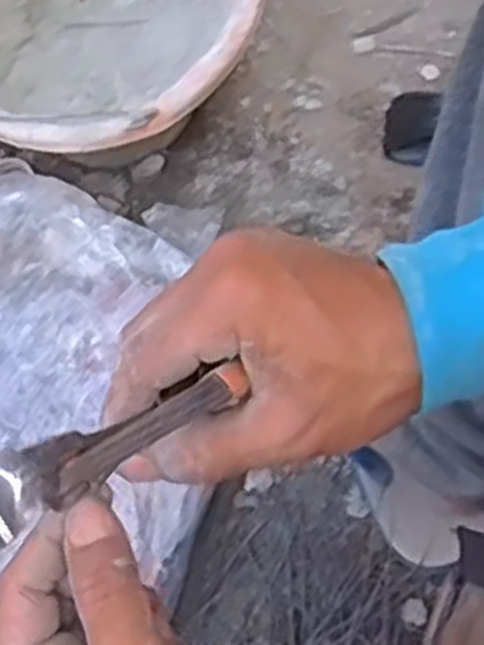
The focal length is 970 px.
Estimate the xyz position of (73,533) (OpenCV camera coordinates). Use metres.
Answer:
(-0.056, 0.071, 0.322)

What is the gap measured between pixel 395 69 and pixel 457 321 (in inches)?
23.57

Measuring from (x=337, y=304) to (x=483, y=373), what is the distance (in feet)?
0.180

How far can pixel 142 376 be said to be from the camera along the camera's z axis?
0.324 m

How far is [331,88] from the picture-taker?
2.856ft

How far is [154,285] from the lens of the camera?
73.8cm

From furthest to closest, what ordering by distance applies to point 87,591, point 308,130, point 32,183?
point 308,130 → point 32,183 → point 87,591

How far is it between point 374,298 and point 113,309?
1.425ft

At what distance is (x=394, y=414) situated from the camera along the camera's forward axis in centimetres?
32.9

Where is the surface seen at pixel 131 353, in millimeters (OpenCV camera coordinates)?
(-37, 10, 323)

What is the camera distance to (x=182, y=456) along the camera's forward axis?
0.327 m

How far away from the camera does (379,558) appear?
77.0cm

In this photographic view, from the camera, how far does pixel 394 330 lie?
1.065 ft

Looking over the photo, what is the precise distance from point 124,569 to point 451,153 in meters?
0.323

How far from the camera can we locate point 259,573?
2.514ft

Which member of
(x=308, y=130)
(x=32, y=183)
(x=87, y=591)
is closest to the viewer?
(x=87, y=591)

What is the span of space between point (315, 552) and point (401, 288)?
0.480 metres

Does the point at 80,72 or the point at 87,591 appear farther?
the point at 80,72

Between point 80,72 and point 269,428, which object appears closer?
point 269,428

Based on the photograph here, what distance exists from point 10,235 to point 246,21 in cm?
23.8

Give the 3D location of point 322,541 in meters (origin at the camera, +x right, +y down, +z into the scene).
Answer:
(0.063, 0.174, 0.775)

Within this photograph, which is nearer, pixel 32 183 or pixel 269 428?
pixel 269 428

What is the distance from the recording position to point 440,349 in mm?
324
